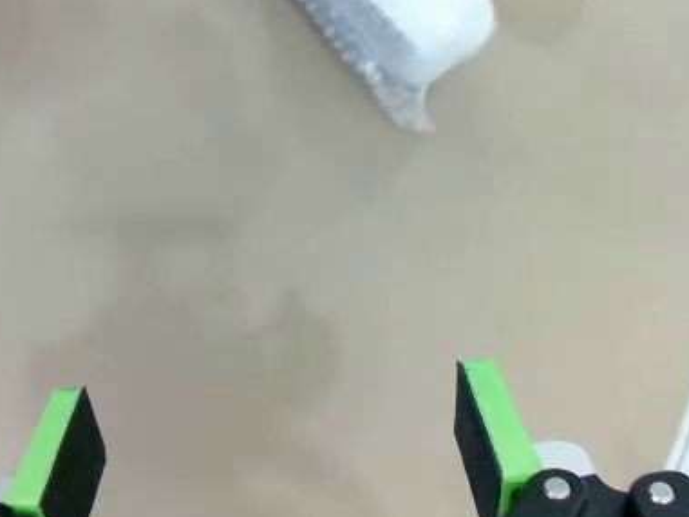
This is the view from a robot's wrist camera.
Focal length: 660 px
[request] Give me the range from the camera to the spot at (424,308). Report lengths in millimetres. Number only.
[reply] 372
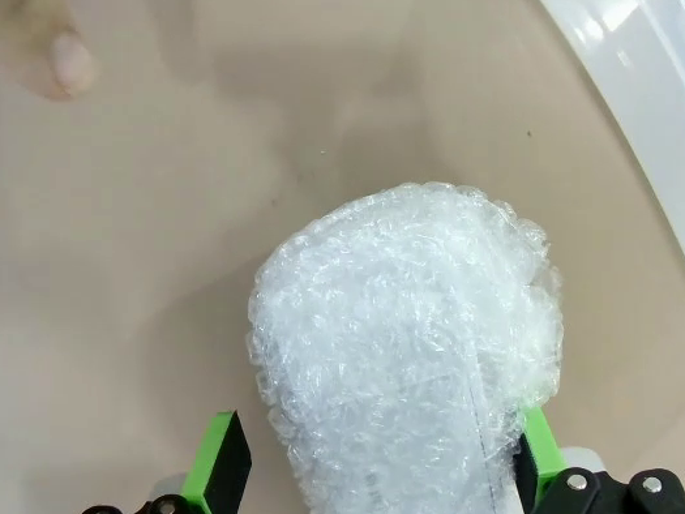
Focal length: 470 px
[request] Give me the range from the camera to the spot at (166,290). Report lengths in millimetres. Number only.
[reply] 177
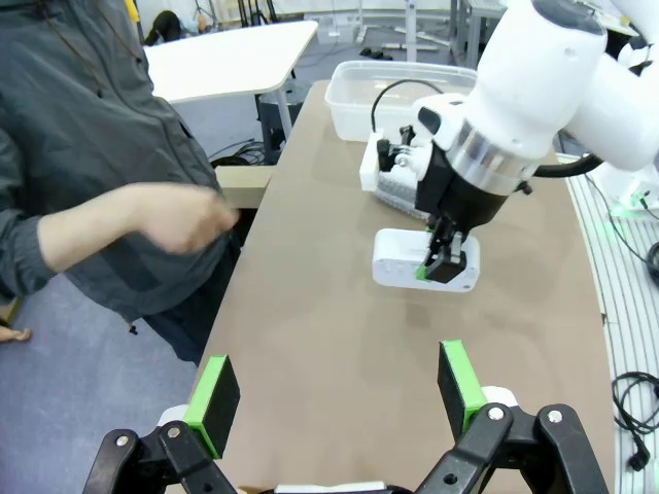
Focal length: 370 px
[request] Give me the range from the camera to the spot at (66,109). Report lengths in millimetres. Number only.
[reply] 367
